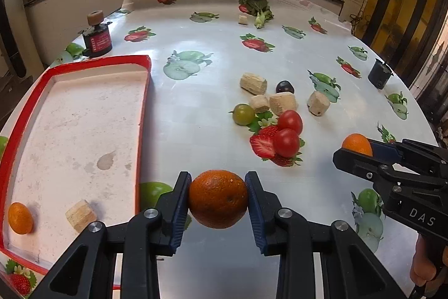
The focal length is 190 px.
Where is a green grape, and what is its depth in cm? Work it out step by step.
Pixel: (243, 115)
Opposite edges: (232, 114), (255, 114)
Size in pixels = 255 - 232 = 23 px
True size ≈ 2.8 cm
Depth = focal length × true size / size in pixels = 190 × 2.8 / 23 = 23.1 cm
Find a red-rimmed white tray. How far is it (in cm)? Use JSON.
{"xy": [74, 146], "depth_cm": 18.7}
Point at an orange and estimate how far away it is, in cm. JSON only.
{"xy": [217, 193], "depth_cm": 9.7}
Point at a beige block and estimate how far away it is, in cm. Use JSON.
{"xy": [317, 104], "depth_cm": 25.1}
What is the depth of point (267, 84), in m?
0.298
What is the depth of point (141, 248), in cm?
5.5
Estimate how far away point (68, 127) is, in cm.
20.2
